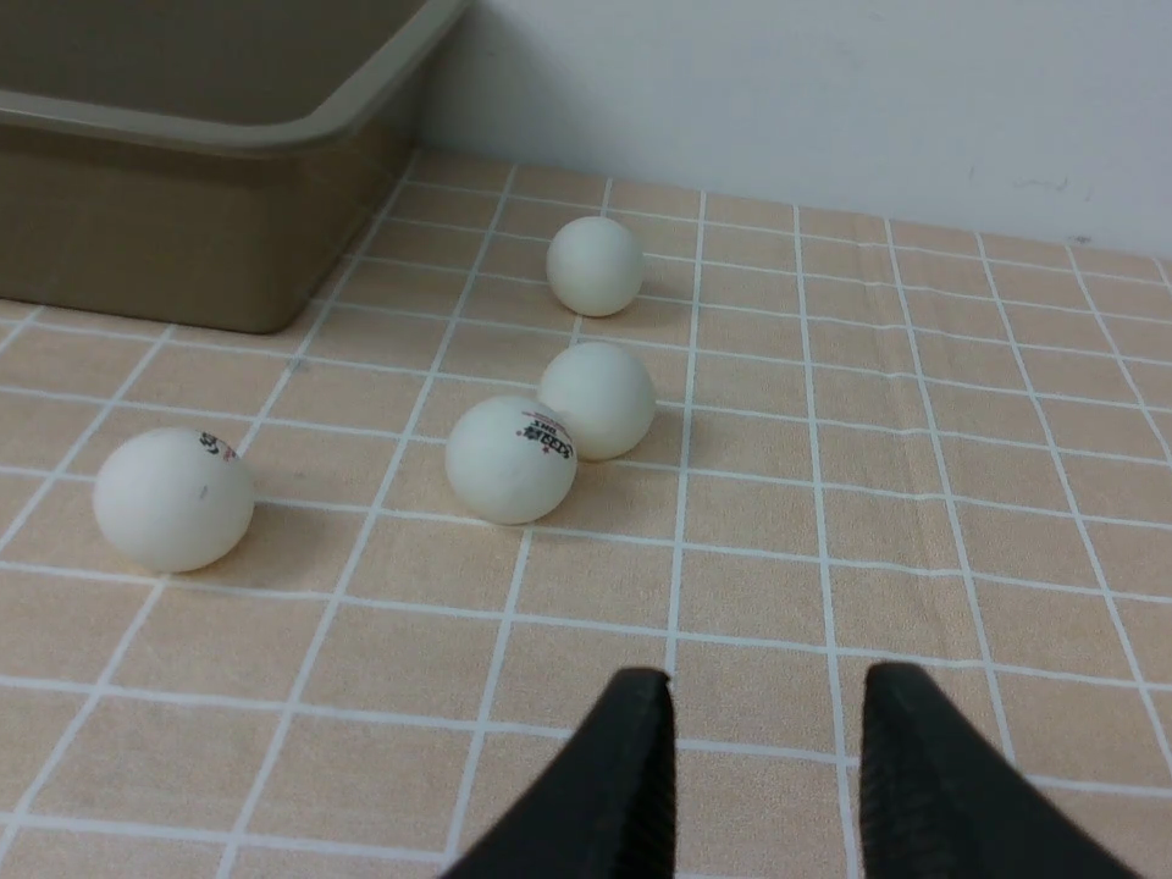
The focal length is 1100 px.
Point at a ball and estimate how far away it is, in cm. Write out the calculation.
Pixel: (171, 486)
Endpoints: (133, 559), (214, 437)
Span in the image = sqrt((214 - 133)**2 + (559 - 437)**2) = 146 px
Physical span ~ 3.9 cm
Distance = focal length * physical span / span in the image = 1100 * 3.9 / 146 = 29.4 cm
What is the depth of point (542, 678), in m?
0.306
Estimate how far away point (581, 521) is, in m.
0.361
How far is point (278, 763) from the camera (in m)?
0.274
